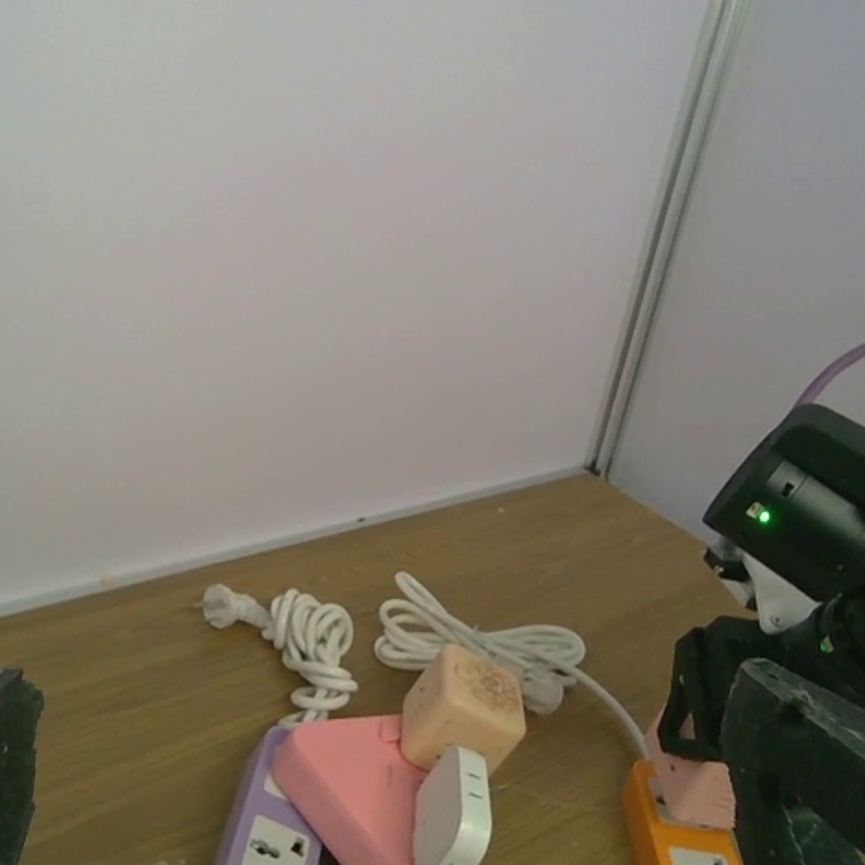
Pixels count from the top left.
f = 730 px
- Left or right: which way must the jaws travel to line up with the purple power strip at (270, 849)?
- Left.
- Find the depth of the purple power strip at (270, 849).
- 38.4 cm.
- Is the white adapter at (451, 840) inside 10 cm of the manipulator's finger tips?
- No.
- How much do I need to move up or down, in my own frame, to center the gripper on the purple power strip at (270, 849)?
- Down: 28.5 cm.
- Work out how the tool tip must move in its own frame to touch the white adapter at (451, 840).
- Right: 3.7 cm, down: 24.3 cm, forward: 15.9 cm.
